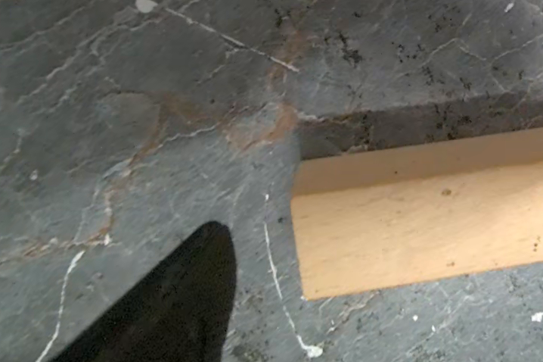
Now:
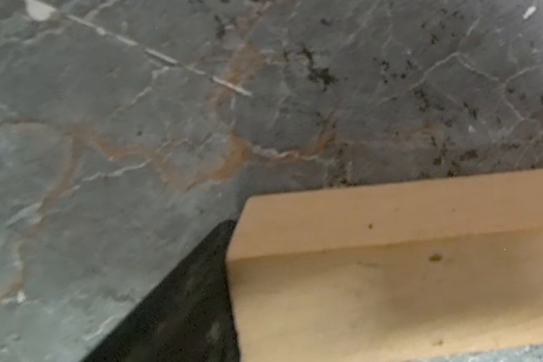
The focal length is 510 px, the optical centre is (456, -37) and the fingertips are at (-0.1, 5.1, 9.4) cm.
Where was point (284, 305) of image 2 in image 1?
[332, 235]
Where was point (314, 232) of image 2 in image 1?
[349, 173]
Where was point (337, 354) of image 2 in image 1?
[373, 276]
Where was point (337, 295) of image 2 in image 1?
[373, 225]
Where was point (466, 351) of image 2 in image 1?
[471, 271]
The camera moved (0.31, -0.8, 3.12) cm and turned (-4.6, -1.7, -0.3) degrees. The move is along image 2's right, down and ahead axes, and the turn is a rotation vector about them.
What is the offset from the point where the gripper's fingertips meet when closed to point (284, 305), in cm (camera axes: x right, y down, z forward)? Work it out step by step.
In image 1: (332, 235)
Lens distortion: small
With the camera's turn undone = (332, 235) rotated by (4.6, 1.7, 0.3) degrees = (351, 182)
Shift in y = 182 - 305 = -123 px
Pixels from centre = 182 - (-37) = 219 px
Depth = (focal length * move down - pixels from centre * move ahead) / shift = (510 * (-0.8) - 219 * 3.12) / (-123) = (-408 - 683.28) / (-123) = -1091.28 / (-123) = 8.9 cm
Right of the camera ~ -3.0 cm
Down from the camera ~ 5.6 cm
Offset = (right, down, depth) - fingertips = (-3.0, 5.6, 8.9) - (-0.1, 5.1, 9.4) = (-2.9, 0.5, -0.5) cm
Would closing now pinch that exact spot? maybe
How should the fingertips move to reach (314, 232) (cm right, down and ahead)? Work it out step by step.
In image 1: (349, 173)
Lens distortion: small
With the camera's turn undone = (349, 173) rotated by (4.6, 1.7, 0.3) degrees = (367, 125)
Shift in y = 125 - 232 = -107 px
Pixels from centre = 125 - (-37) = 162 px
Depth = (focal length * move down - pixels from centre * move ahead) / shift = (510 * (-0.8) - 162 * 3.12) / (-107) = (-408 - 505.44) / (-107) = -913.44 / (-107) = 8.5 cm
Right of the camera ~ -2.4 cm
Down from the camera ~ 4.2 cm
Offset = (right, down, depth) - fingertips = (-2.4, 4.2, 8.5) - (-0.1, 5.1, 9.4) = (-2.3, -0.9, -0.9) cm
Would closing now pinch that exact spot? maybe
